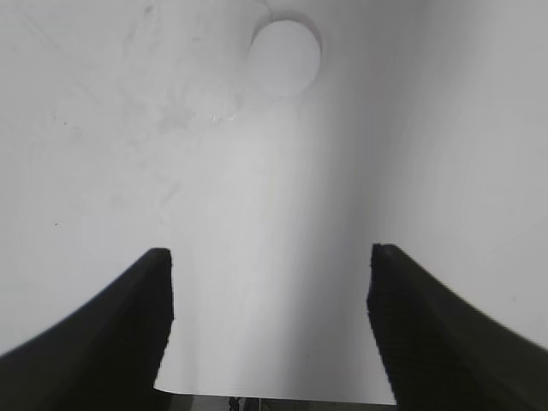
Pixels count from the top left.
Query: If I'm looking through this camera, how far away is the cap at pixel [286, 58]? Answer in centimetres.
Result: 23.0 cm.
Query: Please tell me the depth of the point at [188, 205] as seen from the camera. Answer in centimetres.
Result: 26.8 cm.
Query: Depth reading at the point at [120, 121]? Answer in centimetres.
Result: 25.0 cm.
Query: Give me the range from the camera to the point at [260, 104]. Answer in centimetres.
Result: 24.0 cm.
